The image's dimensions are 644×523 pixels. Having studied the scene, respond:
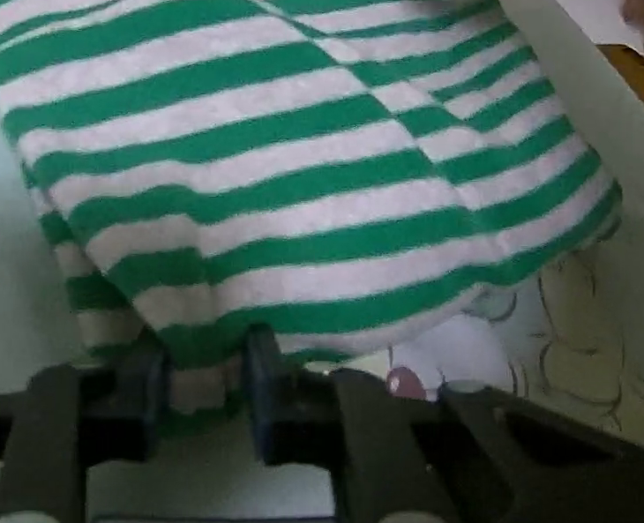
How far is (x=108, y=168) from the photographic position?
165mm

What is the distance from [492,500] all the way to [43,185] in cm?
13.7

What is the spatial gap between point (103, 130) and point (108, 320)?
53 mm

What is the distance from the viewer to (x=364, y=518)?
6.4cm

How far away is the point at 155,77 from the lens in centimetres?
17.6

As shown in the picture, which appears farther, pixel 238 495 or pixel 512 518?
pixel 238 495

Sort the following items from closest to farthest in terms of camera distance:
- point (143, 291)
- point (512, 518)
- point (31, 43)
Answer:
point (512, 518) < point (143, 291) < point (31, 43)

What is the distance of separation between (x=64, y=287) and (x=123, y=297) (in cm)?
1.9

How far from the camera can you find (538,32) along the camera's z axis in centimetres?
41.3

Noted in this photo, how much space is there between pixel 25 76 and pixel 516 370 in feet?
0.632

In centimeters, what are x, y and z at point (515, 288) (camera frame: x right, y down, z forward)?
(7.8, 1.2, 25.7)

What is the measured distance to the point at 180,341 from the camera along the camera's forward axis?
148mm

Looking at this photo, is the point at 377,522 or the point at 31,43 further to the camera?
the point at 31,43

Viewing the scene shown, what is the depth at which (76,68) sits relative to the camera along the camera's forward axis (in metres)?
0.172

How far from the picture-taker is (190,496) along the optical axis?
0.151 meters

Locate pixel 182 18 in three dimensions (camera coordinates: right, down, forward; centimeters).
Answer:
(-4.0, -7.1, 18.0)

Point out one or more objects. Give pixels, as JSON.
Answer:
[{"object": "green-and-white striped shirt", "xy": [228, 85]}]

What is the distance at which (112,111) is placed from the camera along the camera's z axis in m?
0.171
